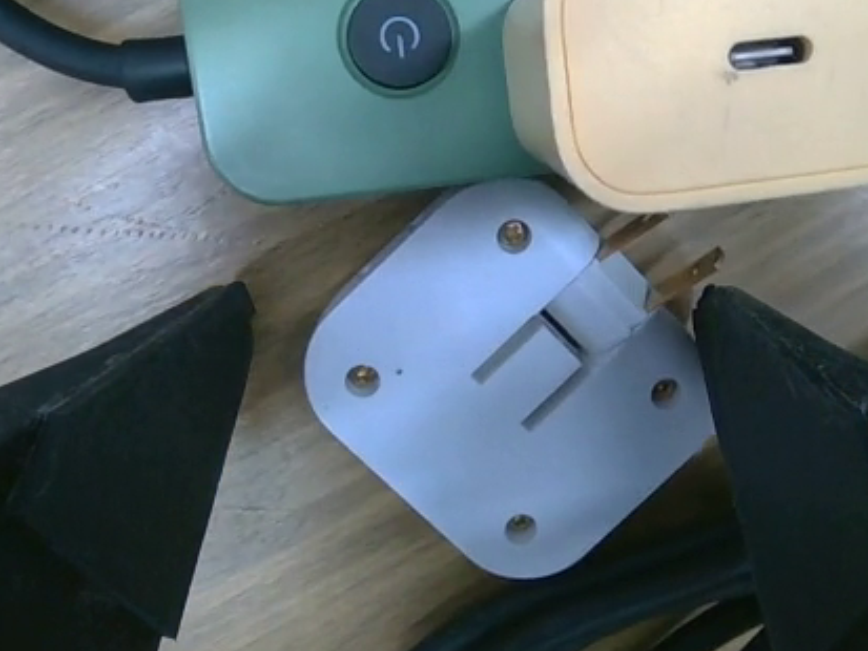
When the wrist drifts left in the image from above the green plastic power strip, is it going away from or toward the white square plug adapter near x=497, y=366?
away from
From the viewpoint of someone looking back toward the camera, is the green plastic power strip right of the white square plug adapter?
yes
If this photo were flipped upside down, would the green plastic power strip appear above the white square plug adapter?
no
